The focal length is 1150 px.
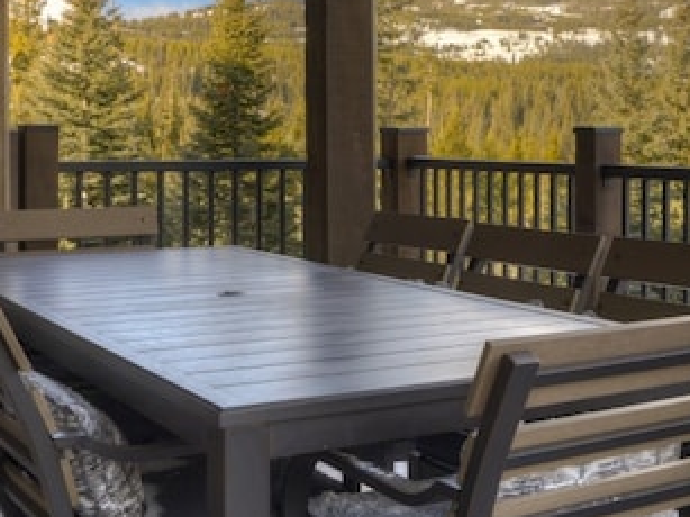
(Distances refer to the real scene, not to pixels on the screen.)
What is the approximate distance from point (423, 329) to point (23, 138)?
309cm

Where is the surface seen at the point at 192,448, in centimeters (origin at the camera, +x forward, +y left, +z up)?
(175, 22, -28)

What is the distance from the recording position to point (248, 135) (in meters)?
27.2

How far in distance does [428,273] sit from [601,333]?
1.96 m

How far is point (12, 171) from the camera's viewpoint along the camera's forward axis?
16.2 feet

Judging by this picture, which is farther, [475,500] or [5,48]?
[5,48]

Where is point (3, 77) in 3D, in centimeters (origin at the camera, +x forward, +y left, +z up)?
(471, 135, 72)

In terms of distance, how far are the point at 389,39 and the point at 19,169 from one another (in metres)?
20.8

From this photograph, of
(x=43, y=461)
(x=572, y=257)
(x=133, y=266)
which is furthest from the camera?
(x=133, y=266)

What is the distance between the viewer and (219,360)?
1958mm

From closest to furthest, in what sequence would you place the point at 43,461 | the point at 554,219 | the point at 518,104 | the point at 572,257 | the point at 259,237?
the point at 43,461, the point at 572,257, the point at 554,219, the point at 259,237, the point at 518,104

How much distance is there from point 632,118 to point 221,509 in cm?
2458

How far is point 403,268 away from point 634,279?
0.92 m

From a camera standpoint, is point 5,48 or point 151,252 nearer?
point 151,252

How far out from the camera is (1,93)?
4.72 metres

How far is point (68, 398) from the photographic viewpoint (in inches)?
72.1

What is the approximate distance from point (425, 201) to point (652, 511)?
403 cm

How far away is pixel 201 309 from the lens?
2569 millimetres

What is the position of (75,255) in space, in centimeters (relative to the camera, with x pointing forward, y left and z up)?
(371, 84, 1)

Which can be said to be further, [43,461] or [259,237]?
[259,237]

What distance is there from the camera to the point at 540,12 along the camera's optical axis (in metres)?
24.2

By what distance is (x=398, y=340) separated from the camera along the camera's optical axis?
2143mm

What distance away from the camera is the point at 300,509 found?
1807 mm
